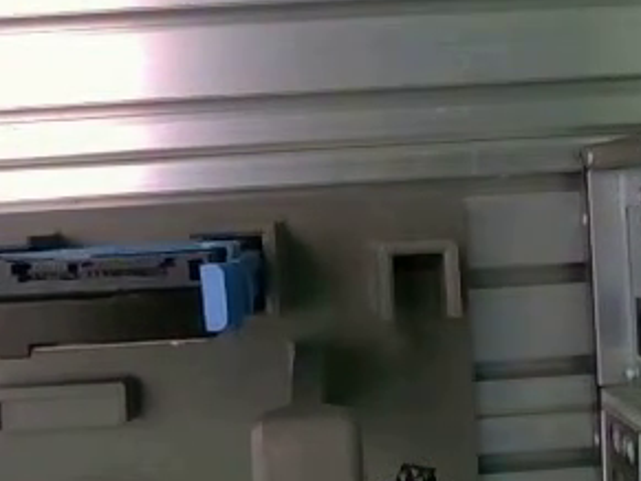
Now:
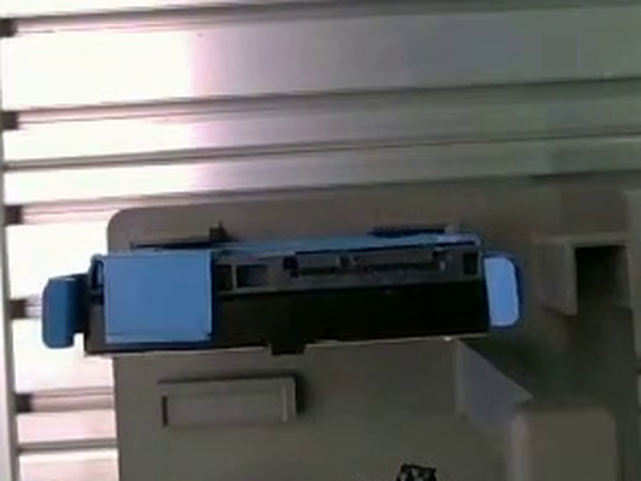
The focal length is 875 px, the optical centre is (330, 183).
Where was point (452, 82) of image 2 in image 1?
[292, 90]
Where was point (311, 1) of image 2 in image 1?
[152, 10]
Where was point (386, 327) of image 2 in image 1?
[111, 337]
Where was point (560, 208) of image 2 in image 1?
[397, 215]
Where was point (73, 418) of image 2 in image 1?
out of view
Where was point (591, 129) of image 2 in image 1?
[431, 136]
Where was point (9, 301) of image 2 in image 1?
out of view
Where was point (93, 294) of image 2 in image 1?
out of view
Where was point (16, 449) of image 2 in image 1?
out of view
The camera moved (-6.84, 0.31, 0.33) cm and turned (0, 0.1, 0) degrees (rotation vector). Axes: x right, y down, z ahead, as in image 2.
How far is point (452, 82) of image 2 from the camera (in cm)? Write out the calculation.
Match in image 1: (292, 90)
Lens distortion: small
Without the rotation = (292, 90) rotated by (0, -0.1, 0) degrees = (290, 90)
Disparity in x = 290 − 452 = -162 px
Pixels from centre = 290 − 330 = -40 px
Depth = (focal length × move right − pixels from centre × move ahead) / disparity = (875 × (-6.84) − (-40) × 0.33) / (-162) = (-5985 − (-13.2)) / (-162) = -5971.8 / (-162) = 36.9 cm
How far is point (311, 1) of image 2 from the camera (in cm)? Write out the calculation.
Match in image 1: (152, 10)
Lens distortion: small
Without the rotation = (152, 10) rotated by (0, -0.1, 0) degrees = (150, 10)
Disparity in x = 150 − 311 = -161 px
Pixels from centre = 150 − 330 = -180 px
Depth = (focal length × move right − pixels from centre × move ahead) / disparity = (875 × (-6.84) − (-180) × 0.33) / (-161) = (-5985 − (-59.4)) / (-161) = -5925.6 / (-161) = 36.8 cm
